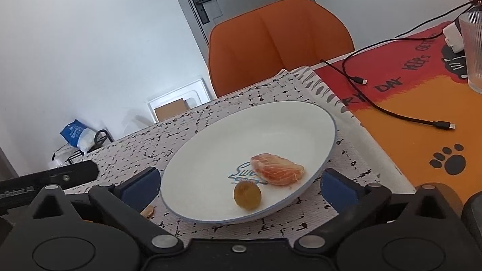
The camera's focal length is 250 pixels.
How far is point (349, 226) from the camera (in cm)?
6.1
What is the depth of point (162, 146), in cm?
45.5
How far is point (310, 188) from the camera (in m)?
0.230
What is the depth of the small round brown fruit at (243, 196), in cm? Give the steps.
True size ~ 2.7 cm
Edge pixels: (233, 196), (261, 196)
Size in the image = 261 - 233 = 28 px
Depth = focal length * true size / size in the image = 250 * 2.7 / 28 = 24.1 cm
